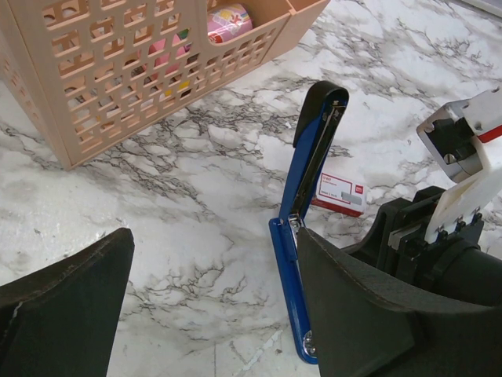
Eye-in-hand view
fingers to the red-and-white cardboard box located at (x=339, y=196) how far
a) 99 centimetres b) 27 centimetres c) 52 centimetres

b

How far must you still advance to be level with the pink roll located at (x=228, y=19)?
a) 29 centimetres b) 20 centimetres c) 10 centimetres d) 14 centimetres

a

am I lined up on the pink roll located at (x=228, y=19) to within 1 centimetre
a) No b) Yes

a

